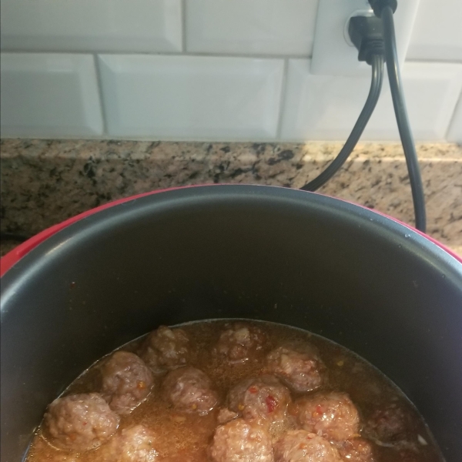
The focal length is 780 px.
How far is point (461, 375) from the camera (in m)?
0.515
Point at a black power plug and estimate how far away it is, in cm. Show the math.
Location: (366, 36)
Edge pixels: (361, 16), (371, 63)
Size in pixels = sqrt((371 - 361)**2 + (63 - 16)**2) = 48 px
Physical size ~ 3.4 cm
Depth = focal length * physical size / size in pixels = 780 * 3.4 / 48 = 55.2 cm
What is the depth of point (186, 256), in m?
0.571
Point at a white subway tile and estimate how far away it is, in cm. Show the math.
Location: (192, 96)
Edge pixels: (102, 92), (279, 99)
Size in pixels = sqrt((279 - 102)**2 + (99 - 92)**2) = 177 px
Physical size ~ 13.6 cm
Depth = focal length * physical size / size in pixels = 780 * 13.6 / 177 = 59.9 cm
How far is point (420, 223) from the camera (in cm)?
58.8
